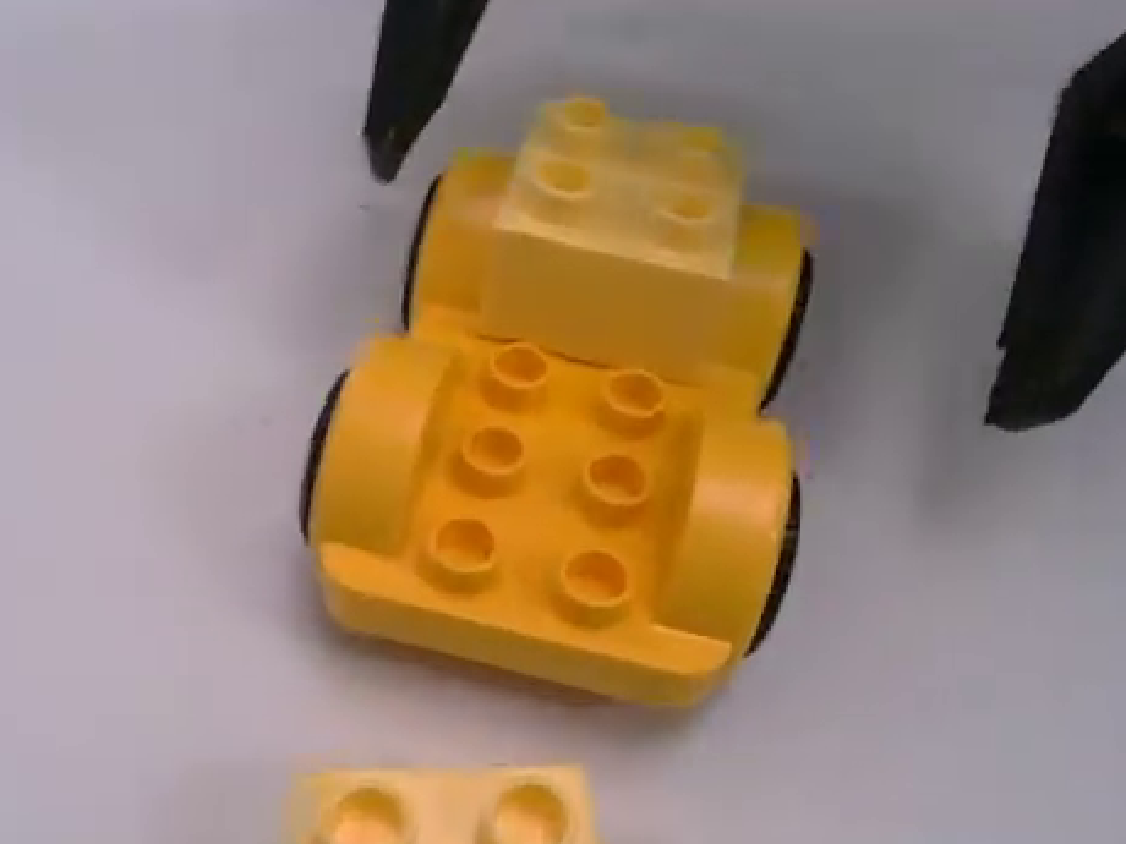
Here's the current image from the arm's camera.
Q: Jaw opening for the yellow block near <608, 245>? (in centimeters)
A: 3.7 centimeters.
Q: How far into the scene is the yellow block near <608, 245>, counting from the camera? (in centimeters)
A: 12.6 centimeters.
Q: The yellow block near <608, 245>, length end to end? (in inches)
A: 2.2 inches.
